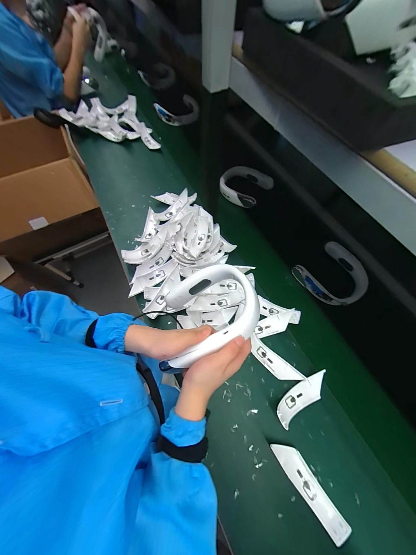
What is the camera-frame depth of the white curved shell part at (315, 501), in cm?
41.1
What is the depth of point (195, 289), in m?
0.34
